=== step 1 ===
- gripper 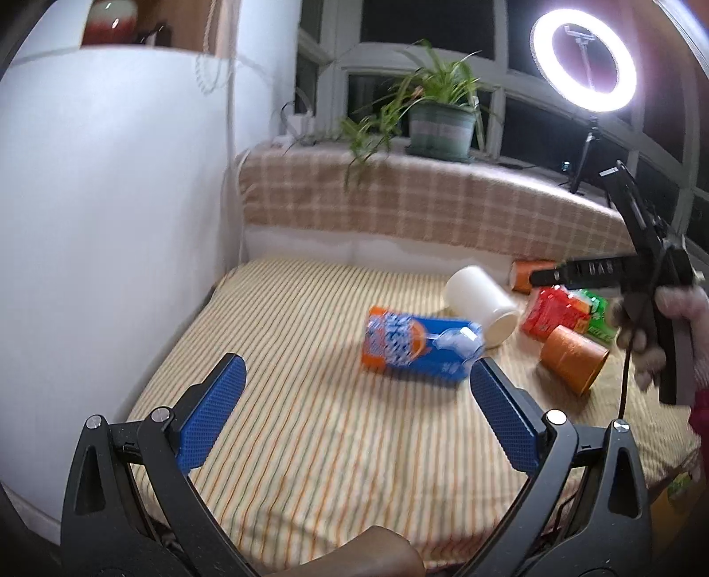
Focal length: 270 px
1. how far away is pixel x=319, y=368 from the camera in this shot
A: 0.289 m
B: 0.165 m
A
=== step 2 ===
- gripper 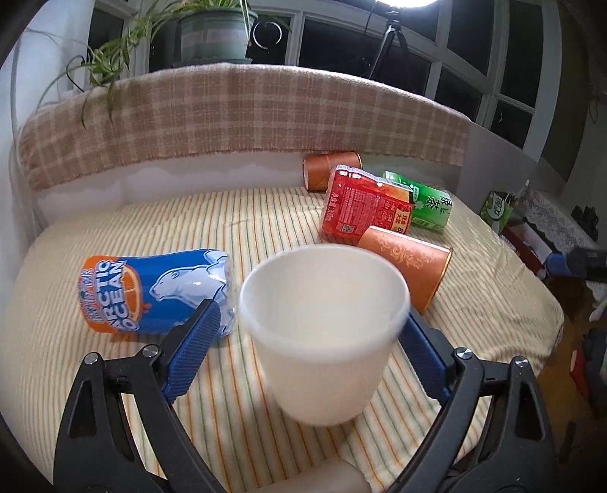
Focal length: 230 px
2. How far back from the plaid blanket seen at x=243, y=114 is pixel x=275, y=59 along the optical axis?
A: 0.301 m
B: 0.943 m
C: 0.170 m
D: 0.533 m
D
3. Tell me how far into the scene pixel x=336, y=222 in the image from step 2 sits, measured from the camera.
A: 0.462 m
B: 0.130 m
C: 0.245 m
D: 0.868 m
C
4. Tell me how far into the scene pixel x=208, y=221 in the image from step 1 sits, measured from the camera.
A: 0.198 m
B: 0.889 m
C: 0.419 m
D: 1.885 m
C
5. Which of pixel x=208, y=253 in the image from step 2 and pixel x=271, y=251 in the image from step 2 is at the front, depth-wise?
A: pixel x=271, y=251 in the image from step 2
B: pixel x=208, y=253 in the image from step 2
B
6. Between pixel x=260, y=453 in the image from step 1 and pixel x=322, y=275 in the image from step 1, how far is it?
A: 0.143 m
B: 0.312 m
B
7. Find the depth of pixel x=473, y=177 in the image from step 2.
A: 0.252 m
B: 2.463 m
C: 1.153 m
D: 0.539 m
D
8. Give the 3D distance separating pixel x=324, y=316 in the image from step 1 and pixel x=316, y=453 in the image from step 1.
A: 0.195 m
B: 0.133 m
A
